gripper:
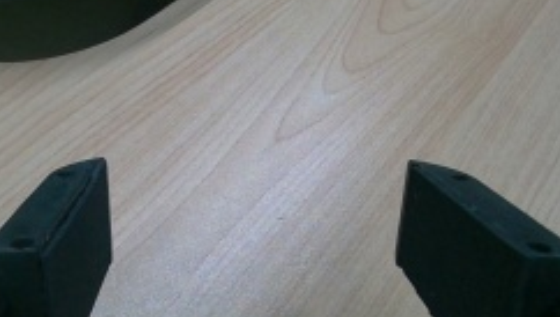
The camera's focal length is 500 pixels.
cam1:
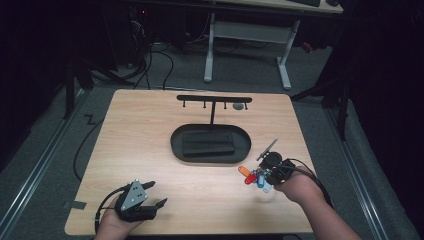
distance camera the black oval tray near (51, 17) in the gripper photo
Its depth is about 7.9 in.
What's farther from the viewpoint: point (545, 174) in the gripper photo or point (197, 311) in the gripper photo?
Point (545, 174) in the gripper photo is deeper.
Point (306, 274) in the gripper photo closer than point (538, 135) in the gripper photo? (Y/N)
Y.
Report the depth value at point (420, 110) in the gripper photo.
About 7.7 in from the camera.
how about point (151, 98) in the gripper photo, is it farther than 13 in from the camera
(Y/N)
N.
